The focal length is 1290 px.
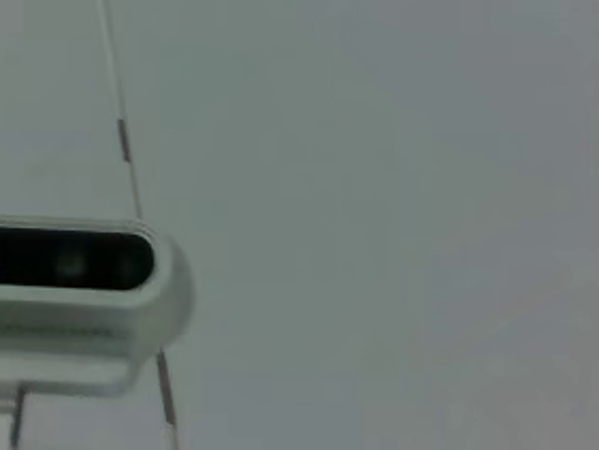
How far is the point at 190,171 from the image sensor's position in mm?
681

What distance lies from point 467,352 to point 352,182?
0.114m

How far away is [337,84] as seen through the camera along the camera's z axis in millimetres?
678

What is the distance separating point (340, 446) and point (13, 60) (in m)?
0.276

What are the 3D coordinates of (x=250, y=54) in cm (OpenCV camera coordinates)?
(-2.5, -8.9, 67.2)

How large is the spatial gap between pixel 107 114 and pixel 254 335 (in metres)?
0.144

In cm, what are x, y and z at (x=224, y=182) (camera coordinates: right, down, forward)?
(-3.9, -2.3, 68.4)

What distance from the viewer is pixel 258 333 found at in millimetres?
702

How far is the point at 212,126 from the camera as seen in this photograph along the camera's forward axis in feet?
2.223

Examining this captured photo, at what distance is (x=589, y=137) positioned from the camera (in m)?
0.693

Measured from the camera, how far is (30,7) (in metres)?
0.662

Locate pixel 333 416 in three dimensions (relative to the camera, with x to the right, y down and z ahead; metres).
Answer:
(0.019, 0.106, 0.717)

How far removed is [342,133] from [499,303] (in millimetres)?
127

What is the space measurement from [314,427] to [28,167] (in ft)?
0.698

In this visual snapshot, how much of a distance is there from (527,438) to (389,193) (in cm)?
15.9

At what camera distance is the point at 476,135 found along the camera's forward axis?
68.9cm

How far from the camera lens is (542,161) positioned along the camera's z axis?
2.277 feet

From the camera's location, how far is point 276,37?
2.201ft
